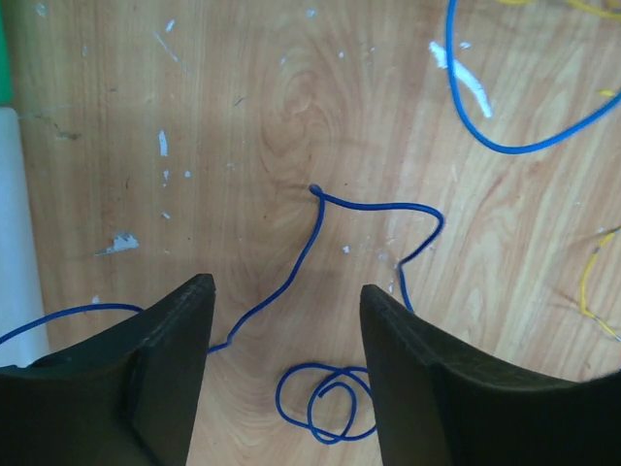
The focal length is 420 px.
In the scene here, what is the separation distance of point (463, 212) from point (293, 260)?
69 millimetres

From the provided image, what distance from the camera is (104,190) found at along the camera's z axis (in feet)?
0.49

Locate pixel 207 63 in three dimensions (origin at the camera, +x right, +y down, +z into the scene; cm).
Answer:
(-3.5, -5.6, 13.8)

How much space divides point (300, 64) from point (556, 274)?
0.14m

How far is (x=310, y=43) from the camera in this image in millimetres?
139

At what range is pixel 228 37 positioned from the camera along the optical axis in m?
0.14

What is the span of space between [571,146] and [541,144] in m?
0.01

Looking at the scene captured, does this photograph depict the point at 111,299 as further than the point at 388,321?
Yes

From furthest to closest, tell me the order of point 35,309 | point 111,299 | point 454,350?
point 111,299, point 35,309, point 454,350

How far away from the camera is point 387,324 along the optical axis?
0.11 meters

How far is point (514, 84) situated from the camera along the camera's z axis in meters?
0.15

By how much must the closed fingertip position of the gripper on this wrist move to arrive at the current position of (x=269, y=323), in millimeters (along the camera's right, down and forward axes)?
(-9, 18, 26)

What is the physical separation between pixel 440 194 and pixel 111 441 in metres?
0.14

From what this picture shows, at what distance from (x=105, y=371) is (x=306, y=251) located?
0.337 feet

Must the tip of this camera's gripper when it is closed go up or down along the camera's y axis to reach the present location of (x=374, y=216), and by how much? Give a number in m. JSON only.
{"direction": "up", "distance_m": 0.026}

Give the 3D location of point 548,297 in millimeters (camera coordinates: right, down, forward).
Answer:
(101, 28, 183)

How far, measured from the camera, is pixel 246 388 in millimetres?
186

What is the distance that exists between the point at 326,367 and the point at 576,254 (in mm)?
114

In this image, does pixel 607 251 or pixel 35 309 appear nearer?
pixel 35 309

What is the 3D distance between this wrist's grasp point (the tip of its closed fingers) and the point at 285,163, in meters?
0.04

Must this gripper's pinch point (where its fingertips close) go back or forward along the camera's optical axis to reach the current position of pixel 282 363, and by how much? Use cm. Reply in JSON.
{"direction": "forward", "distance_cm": 3.4}

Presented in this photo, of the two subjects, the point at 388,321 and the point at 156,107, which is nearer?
the point at 388,321

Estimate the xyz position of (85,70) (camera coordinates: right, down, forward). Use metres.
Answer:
(-0.075, -0.054, 0.135)

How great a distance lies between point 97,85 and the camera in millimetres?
137

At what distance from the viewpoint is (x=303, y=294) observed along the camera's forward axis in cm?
17.2

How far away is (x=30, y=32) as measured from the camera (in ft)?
0.42

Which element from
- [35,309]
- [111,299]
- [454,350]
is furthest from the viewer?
[111,299]
